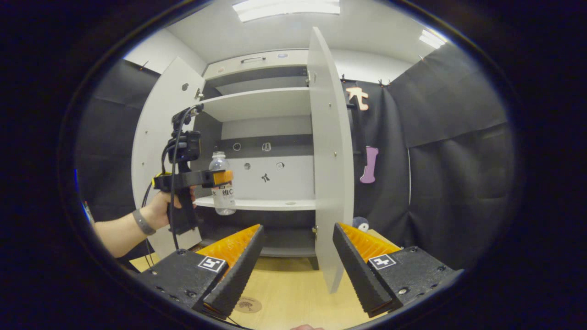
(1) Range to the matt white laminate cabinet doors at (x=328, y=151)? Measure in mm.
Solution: 289 millimetres
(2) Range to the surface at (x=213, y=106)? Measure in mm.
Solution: 526 millimetres
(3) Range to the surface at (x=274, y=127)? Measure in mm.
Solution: 762 millimetres
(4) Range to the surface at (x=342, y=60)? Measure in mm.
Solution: 1101 millimetres
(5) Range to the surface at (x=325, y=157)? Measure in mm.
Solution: 312 millimetres
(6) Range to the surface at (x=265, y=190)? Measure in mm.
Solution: 777 millimetres
